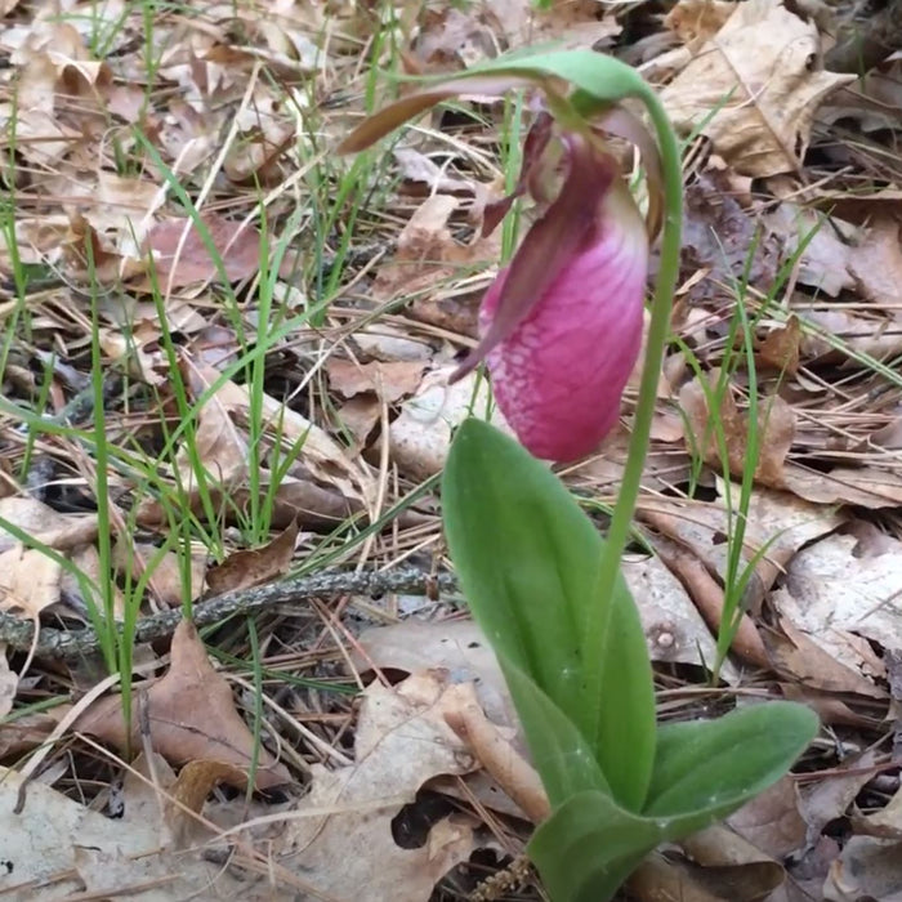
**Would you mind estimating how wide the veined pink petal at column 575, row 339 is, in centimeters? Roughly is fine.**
3 cm

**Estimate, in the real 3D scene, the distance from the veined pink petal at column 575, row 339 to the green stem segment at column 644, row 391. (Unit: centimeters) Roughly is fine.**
2 cm

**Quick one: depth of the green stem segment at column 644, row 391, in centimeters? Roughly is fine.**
33 cm

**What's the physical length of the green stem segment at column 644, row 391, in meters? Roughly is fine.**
0.13 m

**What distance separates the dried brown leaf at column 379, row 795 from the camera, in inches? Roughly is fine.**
16 in

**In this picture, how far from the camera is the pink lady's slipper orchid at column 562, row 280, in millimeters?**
315 mm

